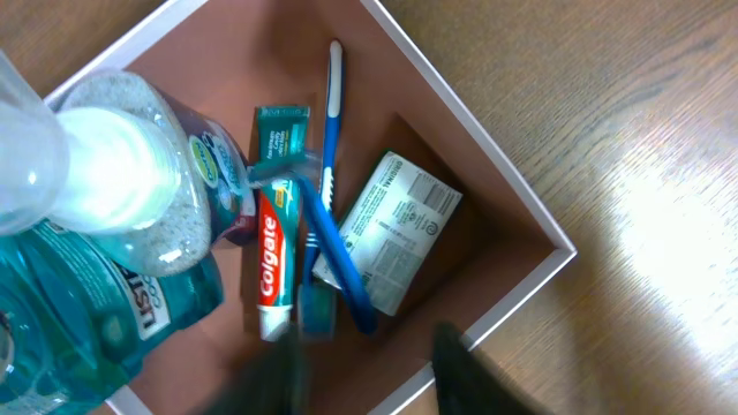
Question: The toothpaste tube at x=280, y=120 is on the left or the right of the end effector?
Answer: left

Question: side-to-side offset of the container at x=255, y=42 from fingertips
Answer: 6.7 cm to the left

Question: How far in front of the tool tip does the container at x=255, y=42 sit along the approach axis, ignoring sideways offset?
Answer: 16.9 cm

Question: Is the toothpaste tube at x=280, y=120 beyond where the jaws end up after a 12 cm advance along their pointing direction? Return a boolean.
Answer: true

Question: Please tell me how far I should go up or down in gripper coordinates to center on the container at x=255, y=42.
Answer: 6.4 cm up

